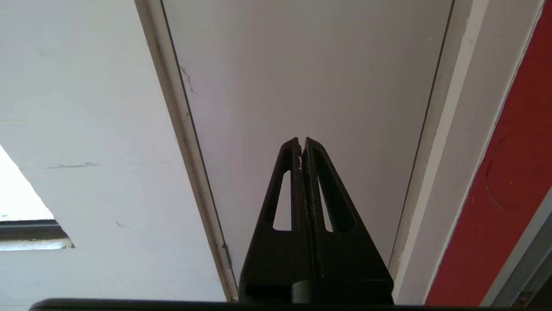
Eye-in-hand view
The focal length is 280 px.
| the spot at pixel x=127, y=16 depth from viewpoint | 18.8 inches. |
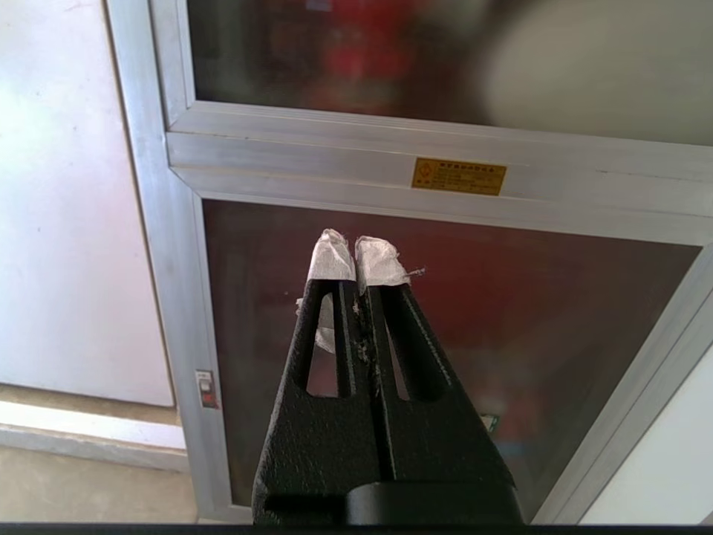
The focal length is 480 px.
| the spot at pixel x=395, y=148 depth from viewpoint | 20.0 inches. |
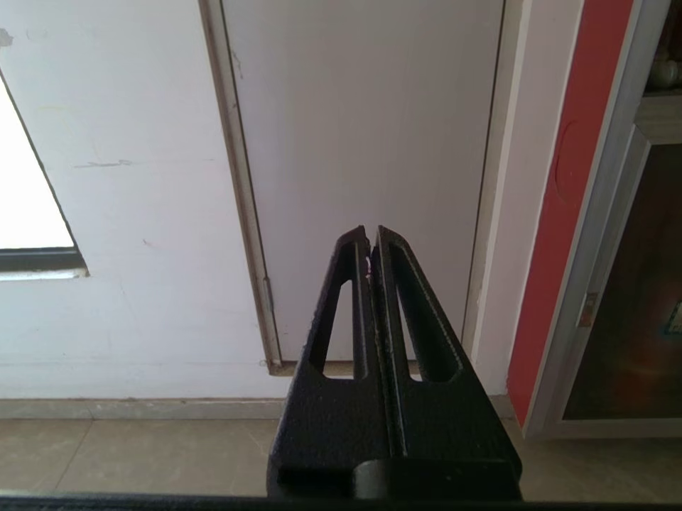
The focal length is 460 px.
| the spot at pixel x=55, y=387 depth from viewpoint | 55.8 inches. |
